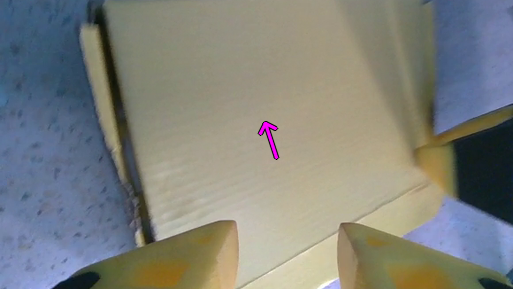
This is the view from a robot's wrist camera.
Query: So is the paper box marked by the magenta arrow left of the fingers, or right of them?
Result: Left.
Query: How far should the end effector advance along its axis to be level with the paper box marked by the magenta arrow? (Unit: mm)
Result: 78 millimetres.
